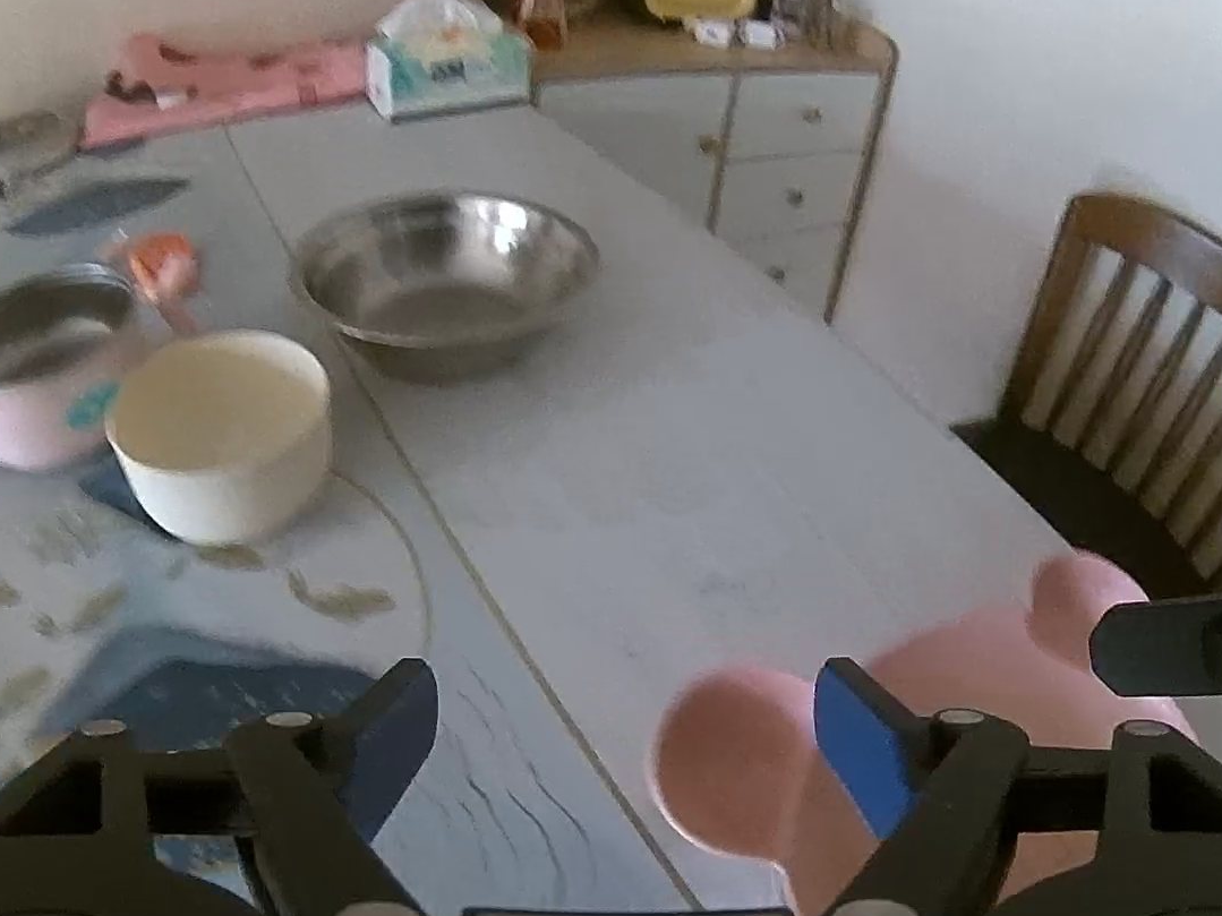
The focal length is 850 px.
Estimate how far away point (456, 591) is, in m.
0.376
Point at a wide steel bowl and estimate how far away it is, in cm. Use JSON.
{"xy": [444, 287], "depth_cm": 54.8}
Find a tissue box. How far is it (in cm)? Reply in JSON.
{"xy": [425, 82], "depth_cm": 78.9}
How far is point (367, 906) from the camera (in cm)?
6.1
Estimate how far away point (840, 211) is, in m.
1.300
